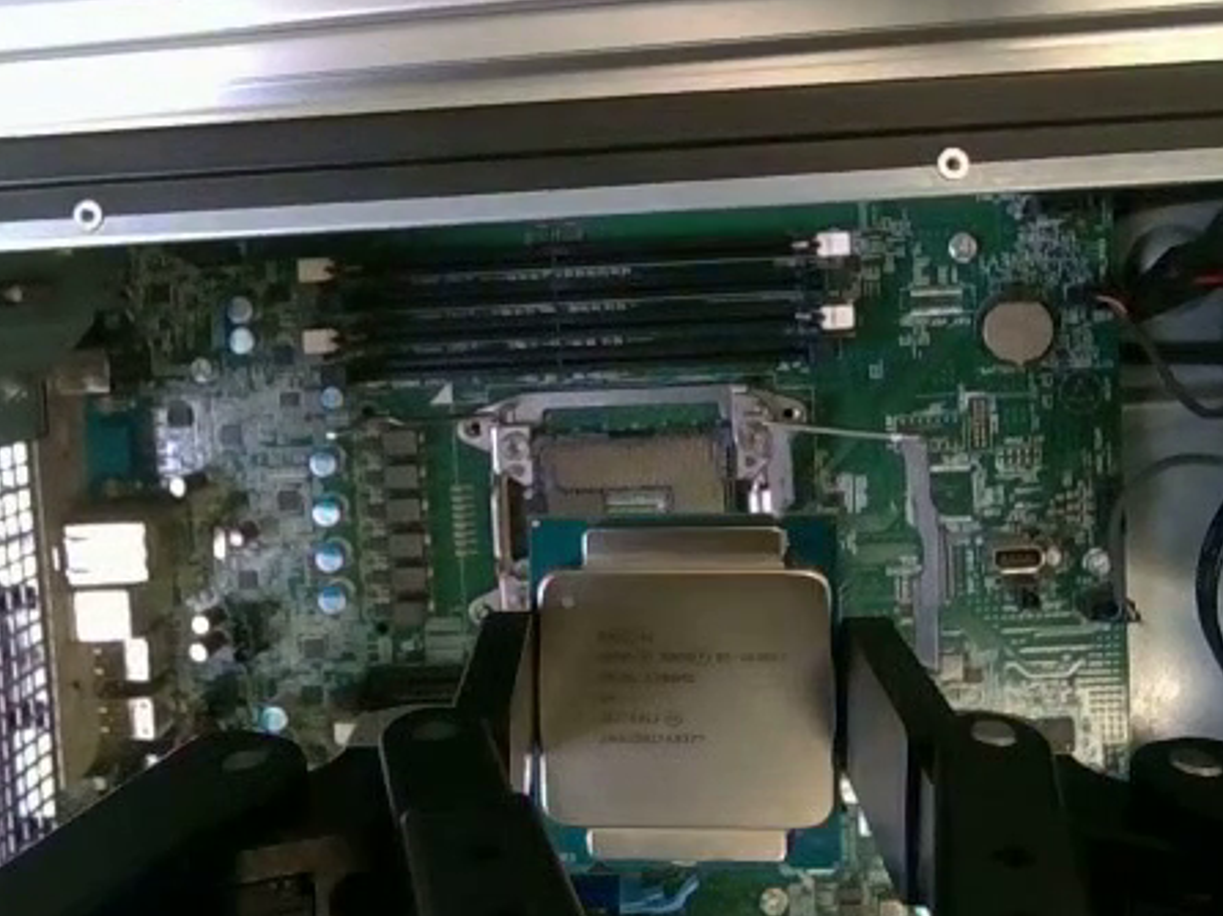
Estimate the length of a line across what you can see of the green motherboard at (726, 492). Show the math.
True span ≈ 28.2 cm
Opposite edges: (186, 507), (1115, 482)
Span in pixels = sqrt((1115 - 186)^2 + (507 - 482)^2) = 929 px
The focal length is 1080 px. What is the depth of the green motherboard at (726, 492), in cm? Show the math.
Distance = focal length * true span / span in pixels = 1080 * 28.2 / 929 = 32.8 cm
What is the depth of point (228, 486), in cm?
33.4
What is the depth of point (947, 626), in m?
0.323
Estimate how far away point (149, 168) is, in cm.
17.3
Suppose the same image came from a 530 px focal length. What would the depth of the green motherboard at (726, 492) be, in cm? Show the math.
Distance = focal length * true span / span in pixels = 530 * 28.2 / 929 = 16.1 cm
